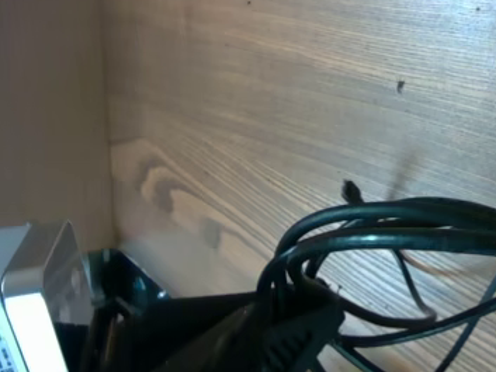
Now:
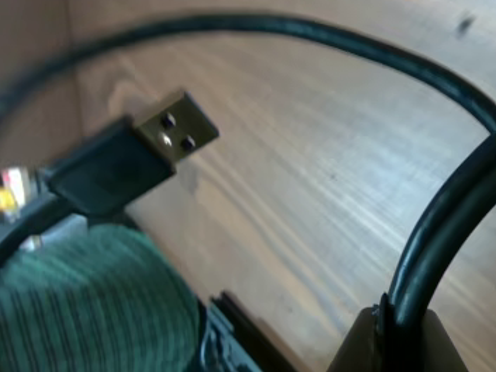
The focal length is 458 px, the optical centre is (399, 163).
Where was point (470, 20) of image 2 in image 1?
[403, 80]
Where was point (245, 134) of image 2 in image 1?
[260, 189]
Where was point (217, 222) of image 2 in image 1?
[238, 269]
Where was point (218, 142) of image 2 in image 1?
[237, 200]
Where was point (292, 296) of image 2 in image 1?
hidden
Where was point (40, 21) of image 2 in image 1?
[84, 130]
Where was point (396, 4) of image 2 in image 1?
[358, 78]
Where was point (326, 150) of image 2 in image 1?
[321, 187]
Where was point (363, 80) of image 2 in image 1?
[342, 131]
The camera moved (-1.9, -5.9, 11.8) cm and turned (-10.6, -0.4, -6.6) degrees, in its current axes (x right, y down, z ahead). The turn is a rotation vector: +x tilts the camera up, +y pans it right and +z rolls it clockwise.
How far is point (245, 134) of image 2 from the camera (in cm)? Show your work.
Match in image 1: (260, 189)
Lens distortion: small
Corrected for the turn = (260, 189) rotated by (10.6, 0.4, 6.6) degrees = (265, 88)
Parallax in y = 88 - 134 = -46 px
Pixels from centre = 88 - 163 = -75 px
Depth = (focal length * move down - pixels from centre * move ahead) / parallax = (458 * (-5.9) - (-75) * 11.8) / (-46) = (-2702.2 - (-885)) / (-46) = -1817.2 / (-46) = 39.5 cm
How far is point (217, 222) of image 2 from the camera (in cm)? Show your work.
Match in image 1: (238, 269)
Lens distortion: small
Corrected for the turn = (238, 269) rotated by (10.6, 0.4, 6.6) degrees = (239, 164)
Parallax in y = 164 - 222 = -58 px
Pixels from centre = 164 - 163 = 1 px
Depth = (focal length * move down - pixels from centre * move ahead) / parallax = (458 * (-5.9) - 1 * 11.8) / (-58) = (-2702.2 - 11.8) / (-58) = -2714 / (-58) = 46.8 cm
